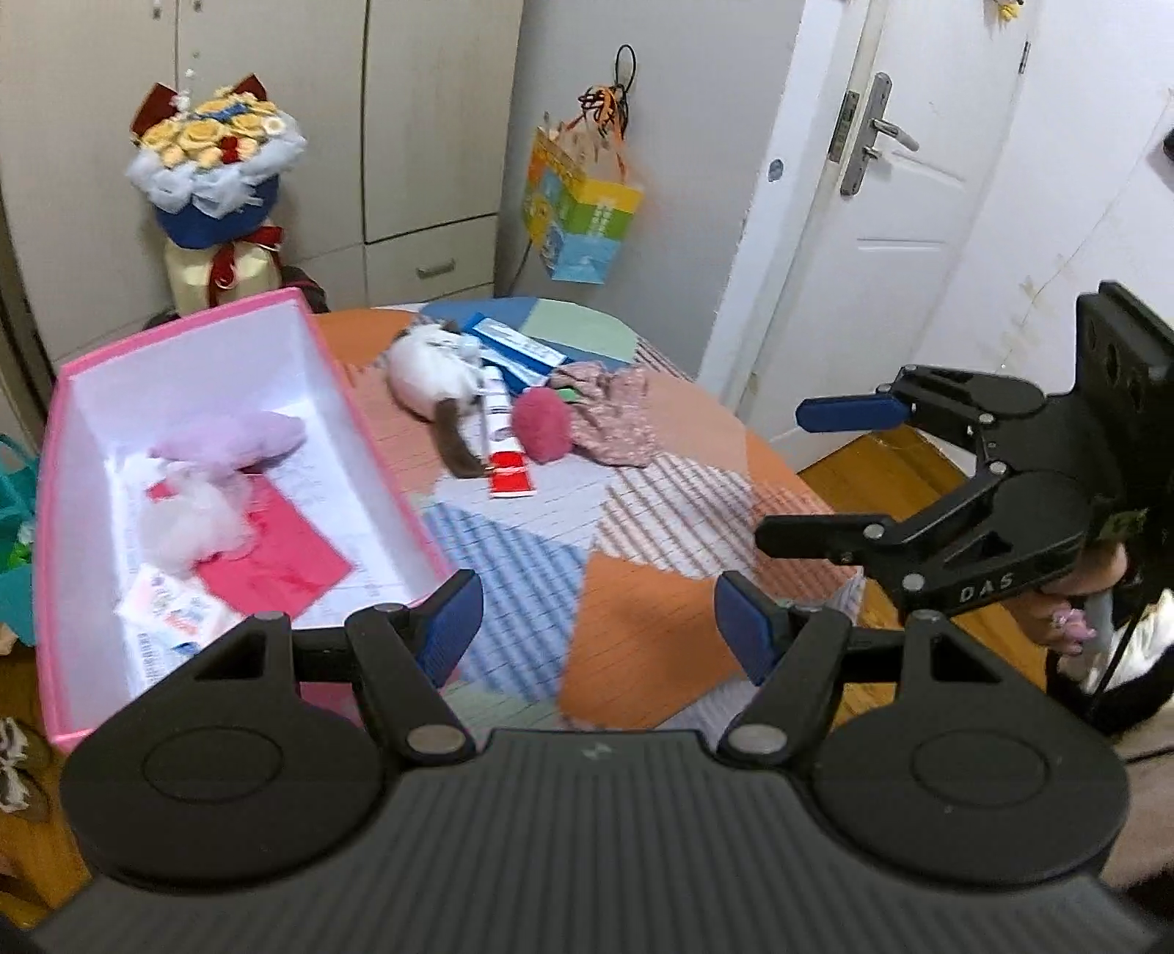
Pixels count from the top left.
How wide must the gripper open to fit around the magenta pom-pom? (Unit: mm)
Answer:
approx. 45 mm
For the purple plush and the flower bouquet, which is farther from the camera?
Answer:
the flower bouquet
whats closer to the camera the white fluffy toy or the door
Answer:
the white fluffy toy
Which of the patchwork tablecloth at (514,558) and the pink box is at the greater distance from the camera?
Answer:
the patchwork tablecloth
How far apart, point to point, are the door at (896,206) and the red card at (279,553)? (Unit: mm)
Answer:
approx. 1109 mm
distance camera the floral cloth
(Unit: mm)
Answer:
approx. 431 mm
